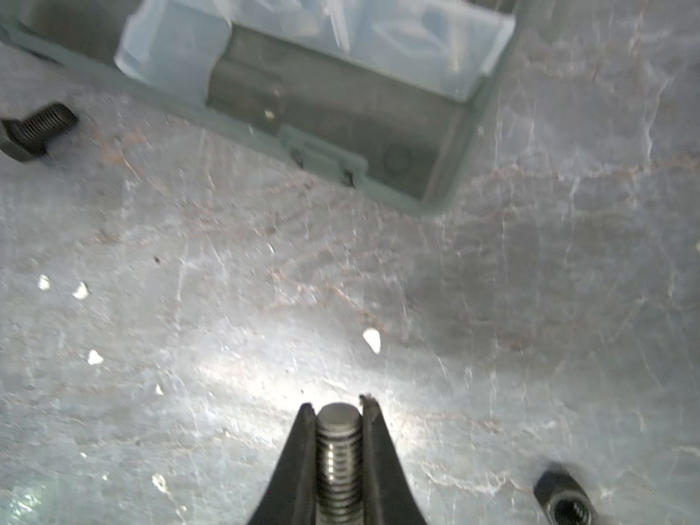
Input: distance the black screw seen at 33,131 and the silver screw seen at 339,454
Roughly is fine.
Output: around 25 cm
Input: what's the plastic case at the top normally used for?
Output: storing and sorting small parts
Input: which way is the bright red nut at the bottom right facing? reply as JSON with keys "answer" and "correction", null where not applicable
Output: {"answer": null, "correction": "the nut at the bottom right is black, not bright red"}
Input: Can you see whether the spot at pixel 5,413 or the black nut seen at 565,500 is farther from the camera?
Output: the spot at pixel 5,413
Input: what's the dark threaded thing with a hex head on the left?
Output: a black hex bolt
